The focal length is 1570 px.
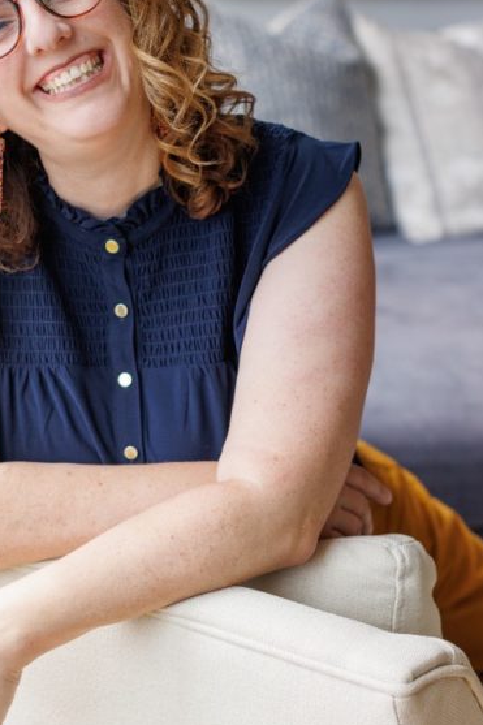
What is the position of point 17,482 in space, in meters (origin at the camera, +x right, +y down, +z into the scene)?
(-0.20, 0.11, 1.40)

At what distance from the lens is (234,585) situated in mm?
1324

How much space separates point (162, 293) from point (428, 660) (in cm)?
58

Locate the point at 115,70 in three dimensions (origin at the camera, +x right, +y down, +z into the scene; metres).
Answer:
(-0.13, -0.29, 1.55)

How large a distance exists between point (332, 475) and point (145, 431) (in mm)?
228

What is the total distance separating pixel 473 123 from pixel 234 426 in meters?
2.39

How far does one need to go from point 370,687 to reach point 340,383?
1.31ft

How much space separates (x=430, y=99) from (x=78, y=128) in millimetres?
2282

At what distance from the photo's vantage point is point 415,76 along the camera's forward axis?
12.2 ft

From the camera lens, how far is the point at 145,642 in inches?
49.9

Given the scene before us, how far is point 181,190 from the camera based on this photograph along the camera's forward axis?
1604 millimetres

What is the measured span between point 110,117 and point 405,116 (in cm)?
223

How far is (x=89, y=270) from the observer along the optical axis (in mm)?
1609

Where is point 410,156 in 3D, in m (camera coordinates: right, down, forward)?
(0.39, -0.48, 3.67)

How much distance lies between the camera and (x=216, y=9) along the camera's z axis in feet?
12.1

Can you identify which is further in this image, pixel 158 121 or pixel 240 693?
pixel 158 121

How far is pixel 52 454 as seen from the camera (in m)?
1.55

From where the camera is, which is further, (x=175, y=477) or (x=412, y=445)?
(x=412, y=445)

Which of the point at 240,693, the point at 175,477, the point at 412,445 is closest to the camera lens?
the point at 240,693

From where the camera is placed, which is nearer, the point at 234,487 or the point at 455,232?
the point at 234,487

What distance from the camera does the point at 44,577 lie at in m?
1.28

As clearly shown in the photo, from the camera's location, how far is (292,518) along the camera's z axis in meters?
1.37

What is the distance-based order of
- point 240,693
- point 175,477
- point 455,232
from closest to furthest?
point 240,693 < point 175,477 < point 455,232
